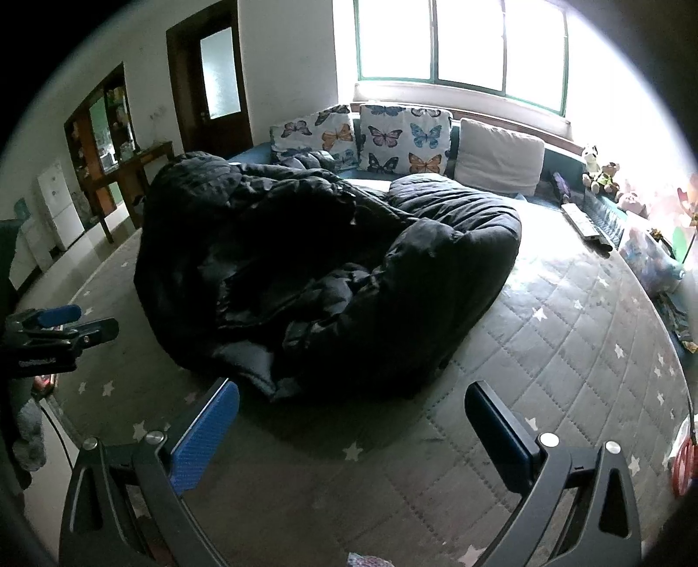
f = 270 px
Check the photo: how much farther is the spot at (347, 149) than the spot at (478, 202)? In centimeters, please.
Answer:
about 130.7 centimeters
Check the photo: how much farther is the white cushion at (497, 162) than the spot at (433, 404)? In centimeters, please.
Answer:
about 109.0 centimeters
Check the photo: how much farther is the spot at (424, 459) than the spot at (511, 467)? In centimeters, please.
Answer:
about 9.1 centimeters
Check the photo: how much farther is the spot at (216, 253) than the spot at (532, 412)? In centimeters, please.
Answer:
about 4.3 centimeters
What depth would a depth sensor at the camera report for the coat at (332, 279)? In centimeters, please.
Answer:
about 19.2 centimeters
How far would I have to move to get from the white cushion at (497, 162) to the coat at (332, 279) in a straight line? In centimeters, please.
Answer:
about 163.4 centimeters
